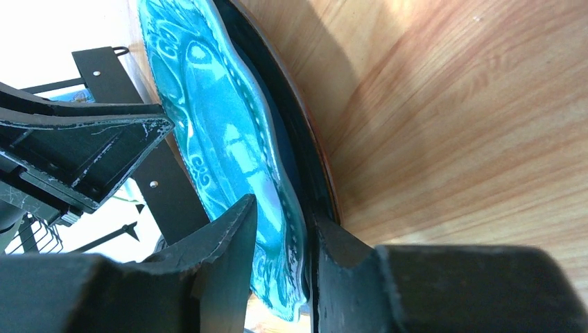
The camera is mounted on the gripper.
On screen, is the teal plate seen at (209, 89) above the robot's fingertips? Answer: yes
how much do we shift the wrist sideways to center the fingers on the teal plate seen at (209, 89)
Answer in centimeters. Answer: left: 4.5 cm
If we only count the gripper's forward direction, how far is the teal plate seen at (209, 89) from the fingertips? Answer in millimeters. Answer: 71 mm
